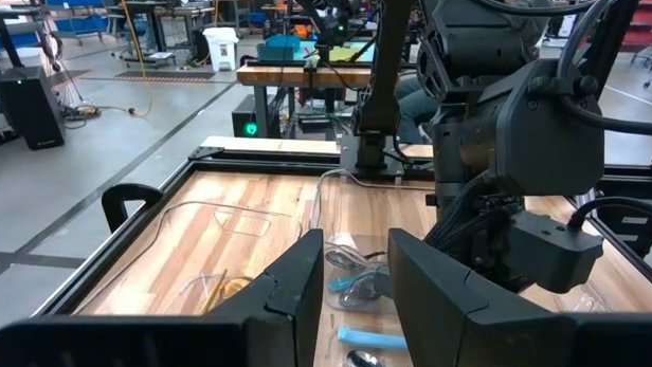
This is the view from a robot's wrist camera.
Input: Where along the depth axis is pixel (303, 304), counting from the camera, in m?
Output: The camera is 0.065 m from pixel (303, 304).
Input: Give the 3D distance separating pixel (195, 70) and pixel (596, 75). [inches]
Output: Straight line: 217.6 in.
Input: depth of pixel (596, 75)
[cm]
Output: I'd estimate 57.2 cm.
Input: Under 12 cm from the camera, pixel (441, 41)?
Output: no
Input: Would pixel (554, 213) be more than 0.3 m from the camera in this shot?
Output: yes
